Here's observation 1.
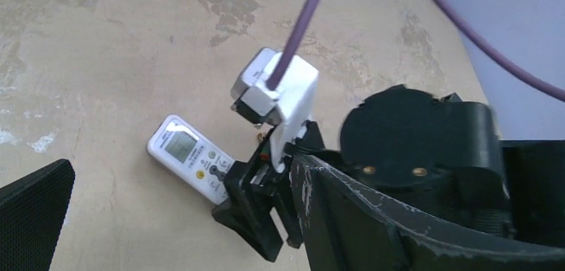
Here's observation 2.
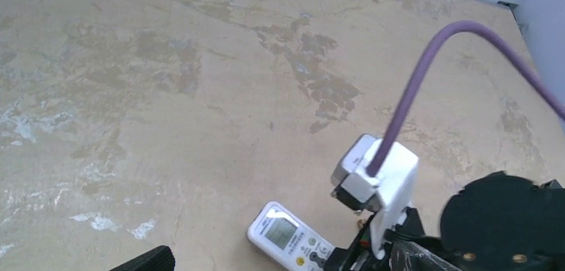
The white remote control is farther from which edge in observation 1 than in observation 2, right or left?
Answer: Right.
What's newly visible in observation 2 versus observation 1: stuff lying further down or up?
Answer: Up.
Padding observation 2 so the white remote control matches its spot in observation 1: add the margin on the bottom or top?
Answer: Bottom.
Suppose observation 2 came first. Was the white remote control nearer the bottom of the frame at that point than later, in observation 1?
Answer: Yes.
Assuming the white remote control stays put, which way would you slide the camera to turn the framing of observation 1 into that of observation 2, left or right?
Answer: Left.
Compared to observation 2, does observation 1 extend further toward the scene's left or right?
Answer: Right.
